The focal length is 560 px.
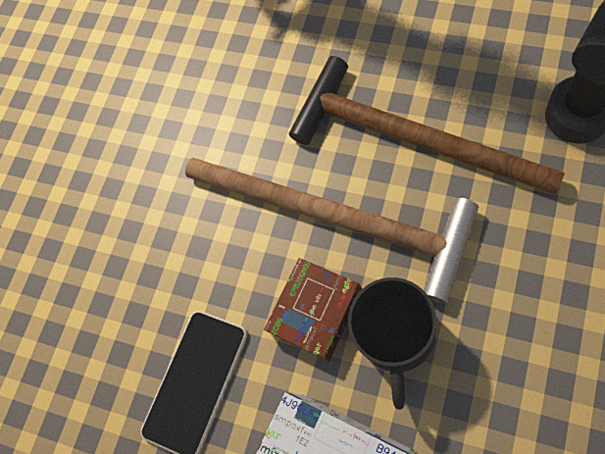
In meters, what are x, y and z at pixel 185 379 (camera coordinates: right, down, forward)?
(-0.122, 0.161, 0.607)

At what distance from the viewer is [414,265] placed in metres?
0.600

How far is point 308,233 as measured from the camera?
63.8 centimetres

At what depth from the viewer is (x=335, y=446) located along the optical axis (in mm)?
484

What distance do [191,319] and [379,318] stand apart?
20.6cm

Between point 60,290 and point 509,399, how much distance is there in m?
0.513

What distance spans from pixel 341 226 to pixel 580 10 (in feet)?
1.284

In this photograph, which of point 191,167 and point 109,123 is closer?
point 191,167

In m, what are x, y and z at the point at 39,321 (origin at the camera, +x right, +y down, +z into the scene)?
(-0.301, 0.108, 0.675)

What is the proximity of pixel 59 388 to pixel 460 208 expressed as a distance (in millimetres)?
479

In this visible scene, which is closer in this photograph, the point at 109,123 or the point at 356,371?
the point at 356,371

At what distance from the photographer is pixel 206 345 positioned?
0.614 m

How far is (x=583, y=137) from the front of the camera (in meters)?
0.585

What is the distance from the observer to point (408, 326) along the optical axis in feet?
1.896

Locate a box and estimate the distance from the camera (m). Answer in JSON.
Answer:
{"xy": [313, 309], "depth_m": 0.579}

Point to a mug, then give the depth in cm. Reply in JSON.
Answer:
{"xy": [393, 328], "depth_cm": 58.0}

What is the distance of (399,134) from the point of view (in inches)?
24.83

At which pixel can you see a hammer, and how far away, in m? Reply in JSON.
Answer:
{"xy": [359, 221], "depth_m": 0.603}

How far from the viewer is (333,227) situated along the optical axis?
63.4cm
